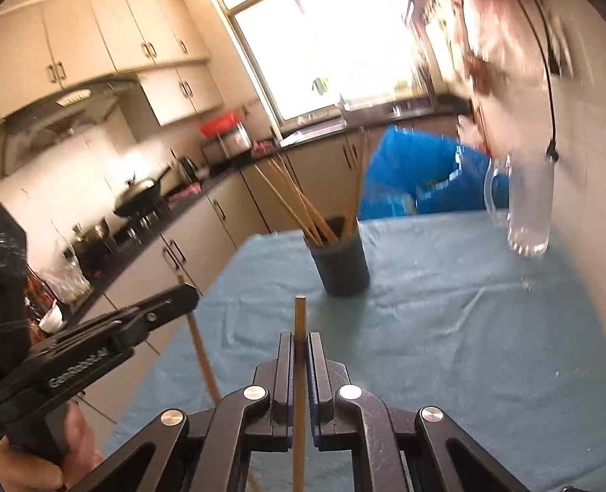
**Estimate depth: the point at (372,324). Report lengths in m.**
0.331

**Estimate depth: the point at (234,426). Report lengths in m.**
0.058

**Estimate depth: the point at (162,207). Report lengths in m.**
1.317

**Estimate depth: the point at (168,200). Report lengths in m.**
1.473

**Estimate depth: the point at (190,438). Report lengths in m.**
0.055

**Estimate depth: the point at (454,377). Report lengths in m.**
0.224

